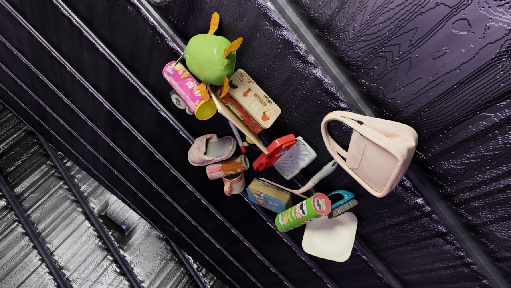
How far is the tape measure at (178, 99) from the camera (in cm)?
124.5
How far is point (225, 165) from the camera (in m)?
1.274
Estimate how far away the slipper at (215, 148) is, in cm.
131.3
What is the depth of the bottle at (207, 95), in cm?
115.4
